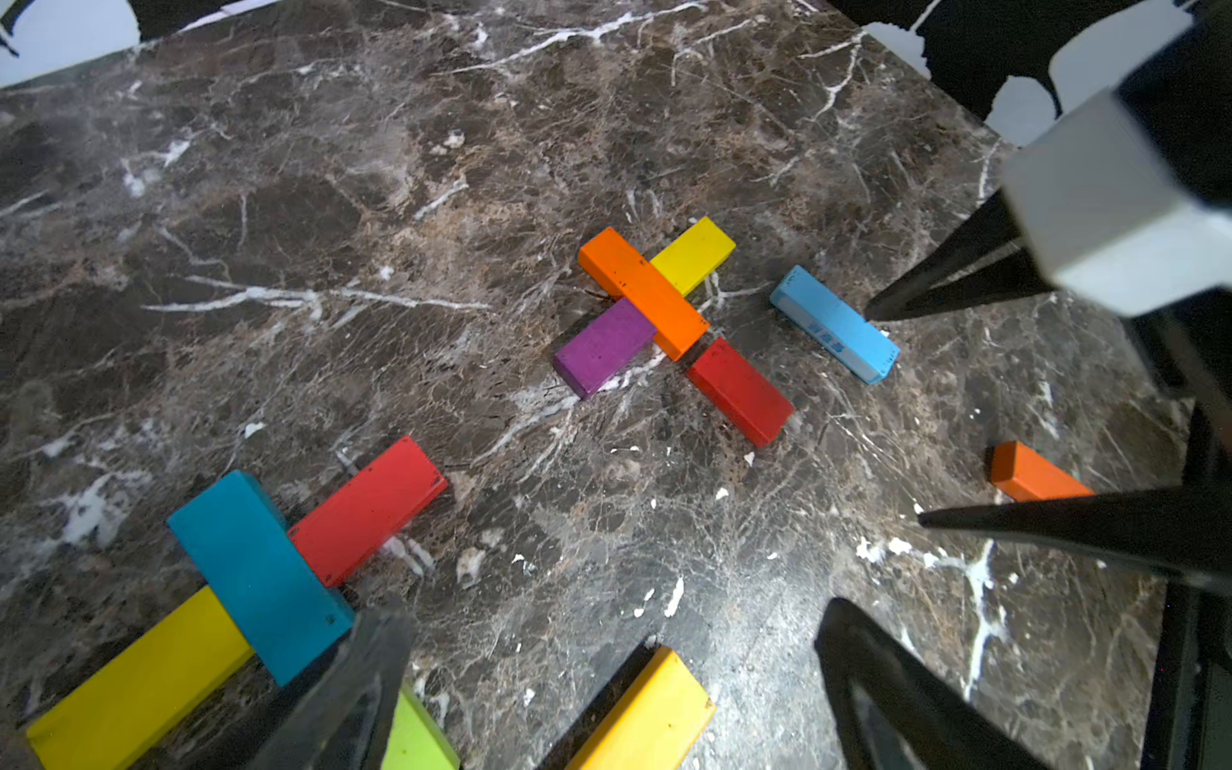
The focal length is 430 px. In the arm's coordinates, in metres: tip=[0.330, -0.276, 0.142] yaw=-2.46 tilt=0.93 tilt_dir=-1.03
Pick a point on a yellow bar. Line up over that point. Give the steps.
Yellow bar: pixel (133, 687)
Going straight down, the gripper lands at: (556, 604)
Gap right in the image ≈ -0.154 m
Gap up in the image ≈ -0.025 m
Image right, in the arm's axes = (cos(yaw), sin(yaw)) = (cos(-2.46), sin(-2.46)) = (-0.777, -0.630)
Image up, in the arm's axes = (-sin(yaw), cos(yaw)) = (0.630, -0.777)
Move = gap right × image right + gap up × image up = -0.154 × (-0.777, -0.630) + (-0.025) × (0.630, -0.777) = (0.104, 0.116) m
New position = tip + move = (0.330, -0.276) + (0.104, 0.116) = (0.434, -0.160) m
Distance to move = √(0.104² + 0.116²) = 0.156 m
Lined up before the move (within 0.02 m)? 0.156 ≥ 0.02, so no
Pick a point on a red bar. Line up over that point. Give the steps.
Red bar: pixel (366, 511)
Going straight down, the gripper lands at: (556, 604)
Gap right in the image ≈ -0.088 m
Gap up in the image ≈ 0.036 m
Image right, in the arm's axes = (cos(yaw), sin(yaw)) = (cos(-2.46), sin(-2.46)) = (-0.777, -0.630)
Image up, in the arm's axes = (-sin(yaw), cos(yaw)) = (0.630, -0.777)
Move = gap right × image right + gap up × image up = -0.088 × (-0.777, -0.630) + 0.036 × (0.630, -0.777) = (0.091, 0.027) m
New position = tip + move = (0.330, -0.276) + (0.091, 0.027) = (0.421, -0.249) m
Distance to move = √(0.091² + 0.027²) = 0.095 m
Lined up before the move (within 0.02 m)? 0.095 ≥ 0.02, so no
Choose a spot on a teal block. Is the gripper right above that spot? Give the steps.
Teal block: pixel (260, 573)
Going straight down, the gripper lands at: (556, 604)
Gap right in the image ≈ -0.123 m
Gap up in the image ≈ 0.011 m
Image right, in the arm's axes = (cos(yaw), sin(yaw)) = (cos(-2.46), sin(-2.46)) = (-0.777, -0.630)
Image up, in the arm's axes = (-sin(yaw), cos(yaw)) = (0.630, -0.777)
Move = gap right × image right + gap up × image up = -0.123 × (-0.777, -0.630) + 0.011 × (0.630, -0.777) = (0.103, 0.069) m
New position = tip + move = (0.330, -0.276) + (0.103, 0.069) = (0.433, -0.207) m
Distance to move = √(0.103² + 0.069²) = 0.124 m
Lined up (within 0.02 m)? 0.124 ≥ 0.02, so no
